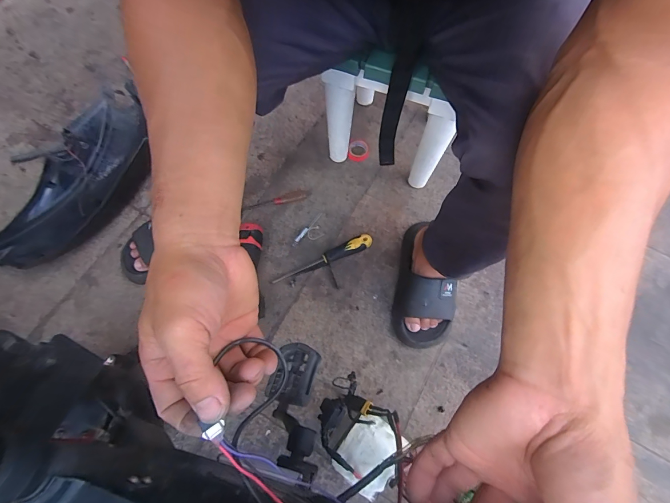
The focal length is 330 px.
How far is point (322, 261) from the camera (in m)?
0.69
